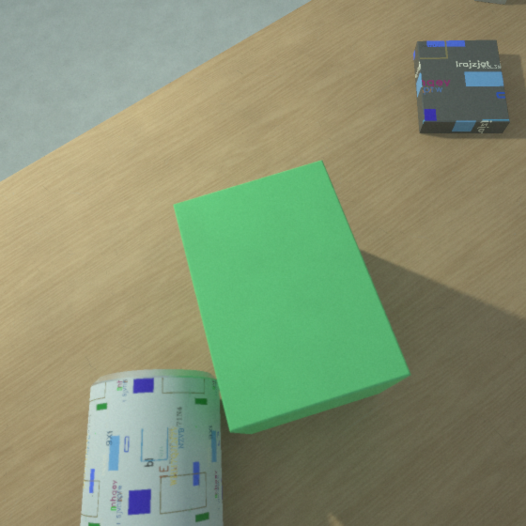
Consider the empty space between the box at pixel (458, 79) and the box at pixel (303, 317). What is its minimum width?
0.12 metres
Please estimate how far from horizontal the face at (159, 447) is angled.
21 deg
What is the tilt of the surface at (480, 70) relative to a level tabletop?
0 deg
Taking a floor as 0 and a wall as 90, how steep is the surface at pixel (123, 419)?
8 deg
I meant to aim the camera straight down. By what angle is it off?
22 deg
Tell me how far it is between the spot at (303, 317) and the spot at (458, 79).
0.26 metres
